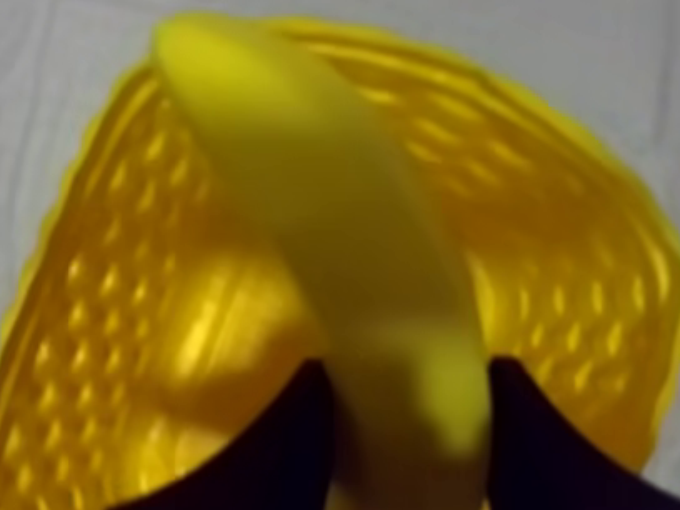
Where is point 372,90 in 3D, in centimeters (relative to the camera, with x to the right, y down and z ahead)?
(1.0, -5.3, 20.5)

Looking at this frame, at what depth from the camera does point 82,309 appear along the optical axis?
0.623ft

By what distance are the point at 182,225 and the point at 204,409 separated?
0.075 metres

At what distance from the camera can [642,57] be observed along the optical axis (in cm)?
29.2

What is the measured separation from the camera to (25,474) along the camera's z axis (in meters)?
0.183

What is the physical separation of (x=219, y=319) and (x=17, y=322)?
4.32 inches

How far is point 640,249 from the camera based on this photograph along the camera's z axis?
18.8 cm

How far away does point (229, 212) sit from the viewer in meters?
0.258

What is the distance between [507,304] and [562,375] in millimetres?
47

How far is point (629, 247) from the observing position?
193 millimetres

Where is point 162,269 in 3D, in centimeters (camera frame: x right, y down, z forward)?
(-6.6, 0.5, 23.5)

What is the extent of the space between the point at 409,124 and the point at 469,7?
106 mm

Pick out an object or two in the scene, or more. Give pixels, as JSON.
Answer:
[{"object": "banana", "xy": [337, 264]}]

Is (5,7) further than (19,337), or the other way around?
(5,7)

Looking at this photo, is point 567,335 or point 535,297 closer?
point 567,335

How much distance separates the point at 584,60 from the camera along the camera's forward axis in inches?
11.37

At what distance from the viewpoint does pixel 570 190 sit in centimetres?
20.3

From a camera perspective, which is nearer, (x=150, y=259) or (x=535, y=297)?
(x=150, y=259)
